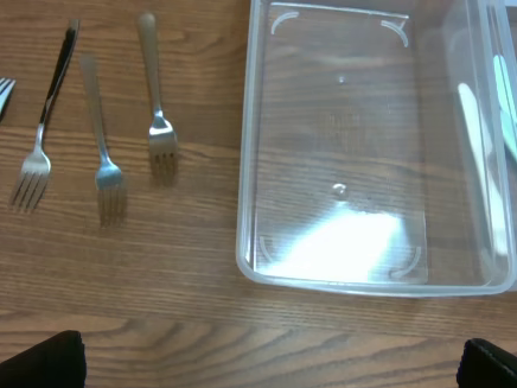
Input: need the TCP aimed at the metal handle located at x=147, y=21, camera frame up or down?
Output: Up, in the camera frame.
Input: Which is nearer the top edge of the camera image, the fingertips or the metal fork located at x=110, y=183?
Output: The metal fork located at x=110, y=183 is closer to the top edge than the fingertips.
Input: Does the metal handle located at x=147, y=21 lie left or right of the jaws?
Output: That's left.
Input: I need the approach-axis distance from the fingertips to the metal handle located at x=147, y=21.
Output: 36.4 centimetres in the pointing direction.
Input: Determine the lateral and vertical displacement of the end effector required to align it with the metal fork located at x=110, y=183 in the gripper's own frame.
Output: Move 14.4 centimetres left and 5.2 centimetres down.
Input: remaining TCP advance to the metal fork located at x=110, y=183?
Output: 24.6 centimetres or so.
